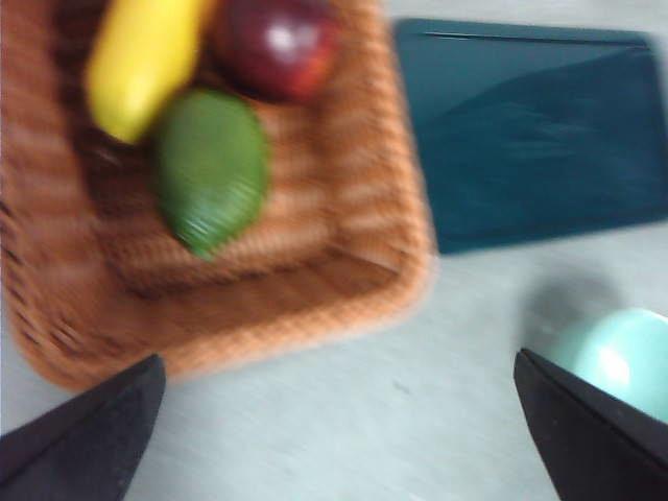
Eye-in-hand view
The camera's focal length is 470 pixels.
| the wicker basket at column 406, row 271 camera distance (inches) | 10.1 |
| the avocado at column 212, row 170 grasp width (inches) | 2.2 |
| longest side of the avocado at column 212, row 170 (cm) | 8.2 |
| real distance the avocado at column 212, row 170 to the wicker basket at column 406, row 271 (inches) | 4.5 |
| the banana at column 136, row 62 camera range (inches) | 9.2 |
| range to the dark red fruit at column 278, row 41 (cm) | 23.7 |
